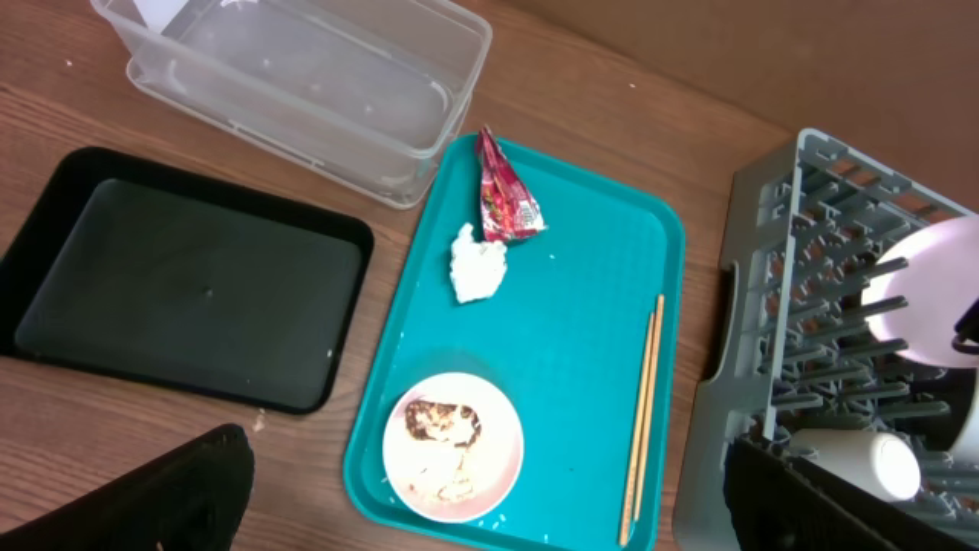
1. Whether the black tray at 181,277 is to the gripper's right.
No
2. How far should the end effector advance along its axis to be level with the small bowl at 464,389?
Roughly 11.9 in.
3. Looking at the image, how far left or right of the fingertips is the small bowl at 464,389?
1.0 in to the left, roughly.
4. How much distance separates the camera from the black tray?
That's 17.6 in.
